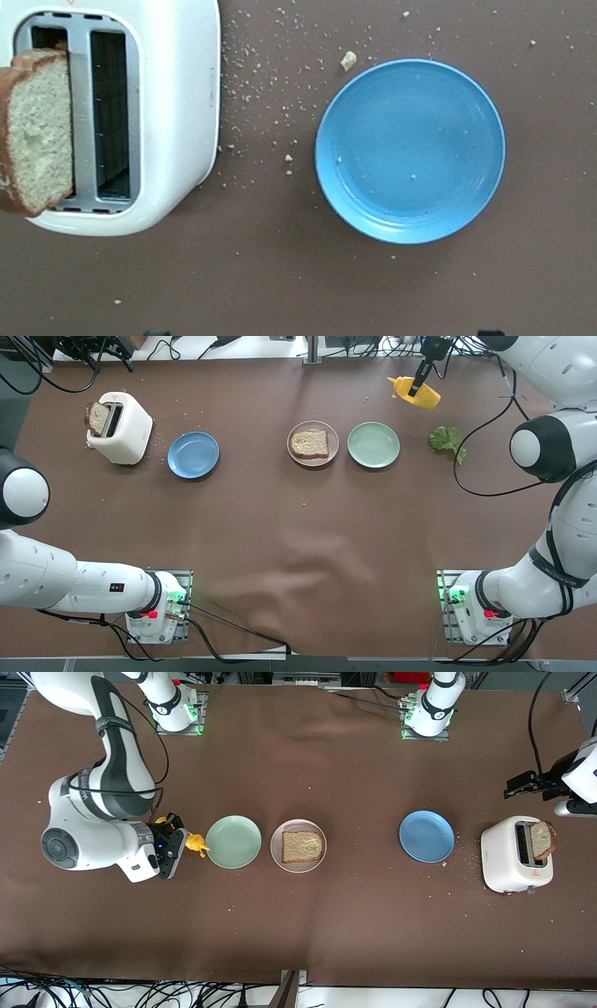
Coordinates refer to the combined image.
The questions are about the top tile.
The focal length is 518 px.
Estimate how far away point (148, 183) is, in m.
0.388
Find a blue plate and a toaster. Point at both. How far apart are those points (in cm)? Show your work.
Blue plate: at (412, 152), depth ≈ 55.4 cm
Toaster: at (167, 76), depth ≈ 37.9 cm
Gap across the image ≈ 20.6 cm
Depth gap = 55.4 - 37.9 = 17.5 cm
Distance = √(gap across the image² + depth gap²) = √(20.6² + 17.5²) = 27.0 cm
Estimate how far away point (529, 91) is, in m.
0.550
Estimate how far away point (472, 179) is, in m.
0.558
